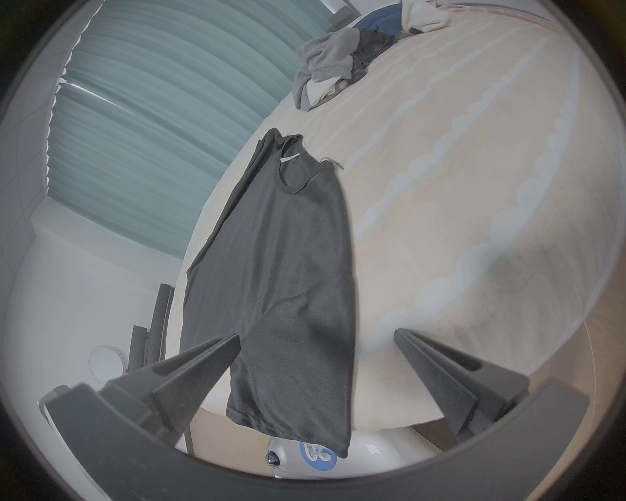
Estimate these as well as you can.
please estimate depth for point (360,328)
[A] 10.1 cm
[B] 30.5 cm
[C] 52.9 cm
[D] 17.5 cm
[A]
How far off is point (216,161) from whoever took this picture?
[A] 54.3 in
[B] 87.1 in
[A]
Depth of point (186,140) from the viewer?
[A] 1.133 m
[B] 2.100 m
[A]
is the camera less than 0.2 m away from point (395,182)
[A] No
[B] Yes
[B]
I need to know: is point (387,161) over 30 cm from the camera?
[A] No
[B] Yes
[A]
